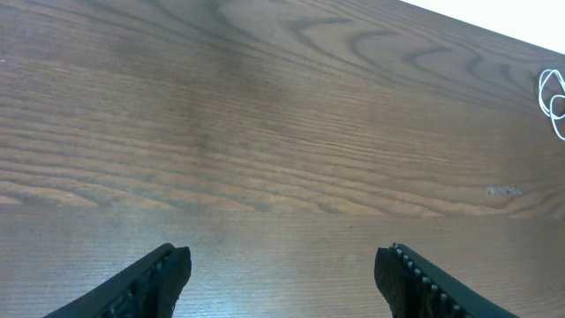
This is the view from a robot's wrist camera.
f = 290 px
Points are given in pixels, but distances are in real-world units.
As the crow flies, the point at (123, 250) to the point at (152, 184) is 7 cm.
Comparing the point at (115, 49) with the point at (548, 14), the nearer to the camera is the point at (115, 49).
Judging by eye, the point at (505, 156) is 50 cm from the camera.
